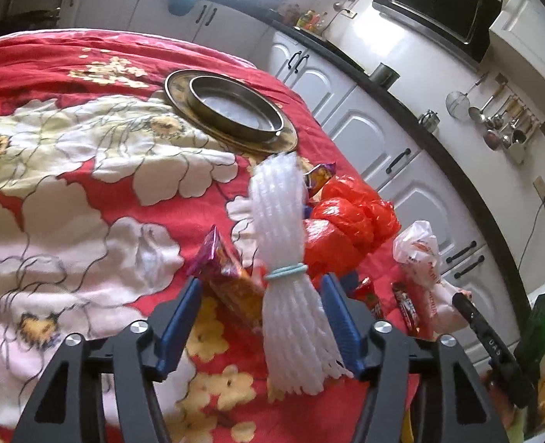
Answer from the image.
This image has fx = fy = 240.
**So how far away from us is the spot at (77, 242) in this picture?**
106 millimeters.

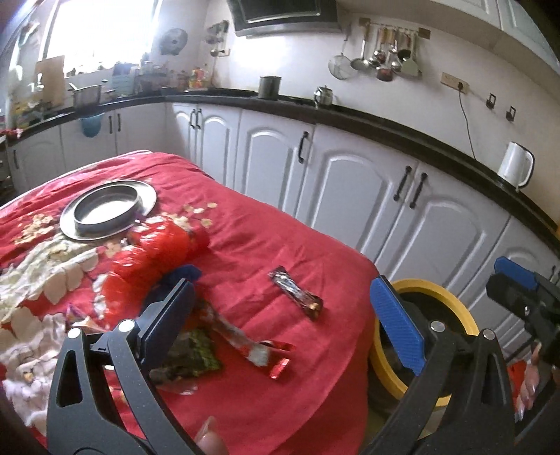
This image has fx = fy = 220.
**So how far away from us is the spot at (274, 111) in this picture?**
808 millimeters.

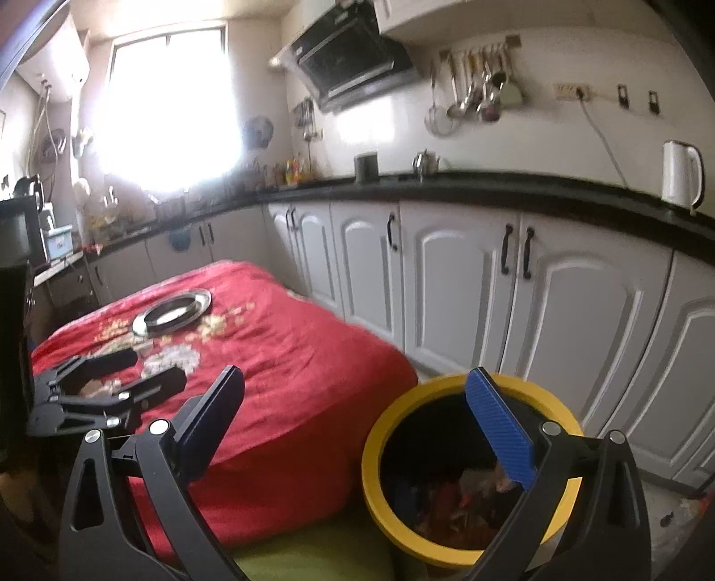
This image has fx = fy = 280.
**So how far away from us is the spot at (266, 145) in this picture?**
2087 millimeters.

